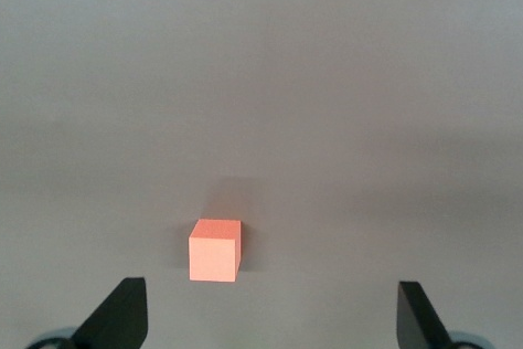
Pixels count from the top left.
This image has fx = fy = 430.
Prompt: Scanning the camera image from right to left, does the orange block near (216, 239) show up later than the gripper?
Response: Yes.

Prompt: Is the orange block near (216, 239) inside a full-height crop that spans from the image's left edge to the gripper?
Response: Yes.

